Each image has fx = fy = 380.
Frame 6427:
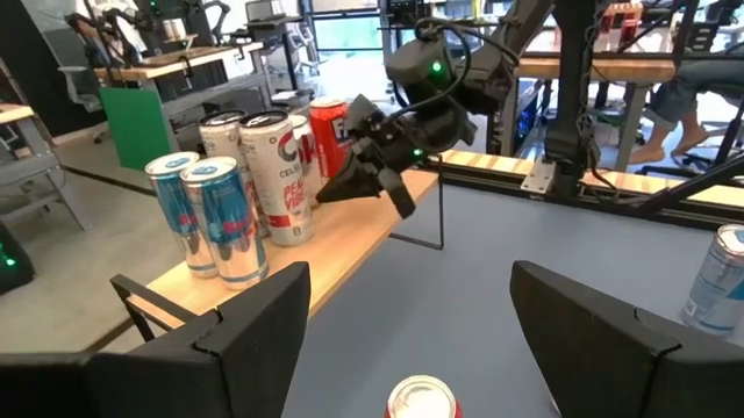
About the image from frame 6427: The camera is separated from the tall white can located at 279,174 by 0.403 m.
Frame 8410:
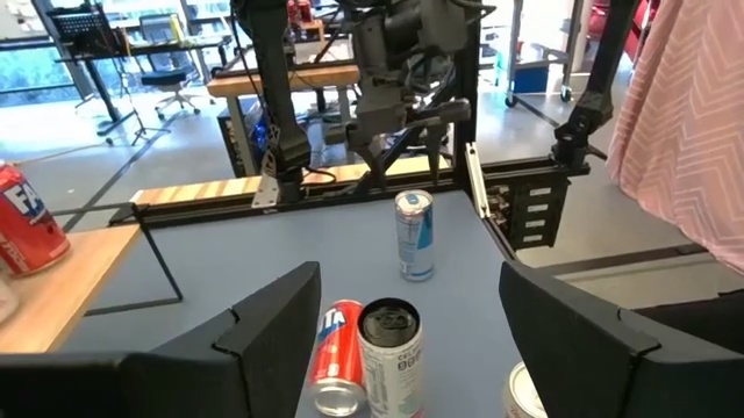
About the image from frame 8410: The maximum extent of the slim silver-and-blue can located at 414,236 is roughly 0.139 m.
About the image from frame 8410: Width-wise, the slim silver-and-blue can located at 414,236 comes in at 0.051 m.
